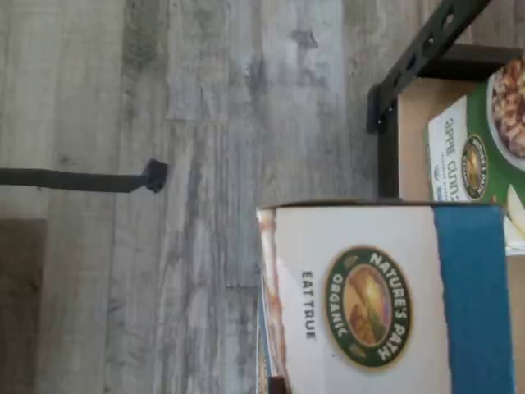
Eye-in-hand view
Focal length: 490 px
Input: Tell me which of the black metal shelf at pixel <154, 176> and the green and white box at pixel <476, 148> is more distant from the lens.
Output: The black metal shelf.
